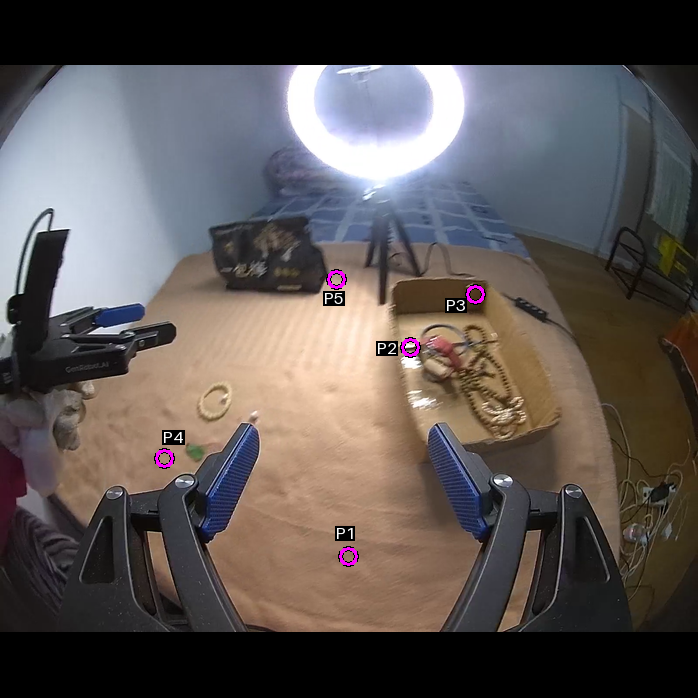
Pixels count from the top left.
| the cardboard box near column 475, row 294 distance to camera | 15 inches |
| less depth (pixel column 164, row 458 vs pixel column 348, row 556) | pixel column 348, row 556 |
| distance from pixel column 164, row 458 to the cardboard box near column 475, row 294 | 21 inches |
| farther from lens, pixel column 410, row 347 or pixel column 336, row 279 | pixel column 336, row 279 |
